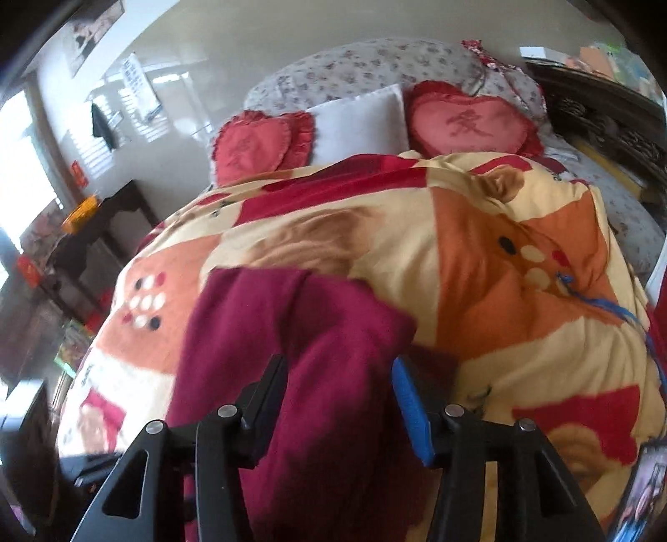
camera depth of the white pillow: 24.1in
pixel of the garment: column 300, row 355
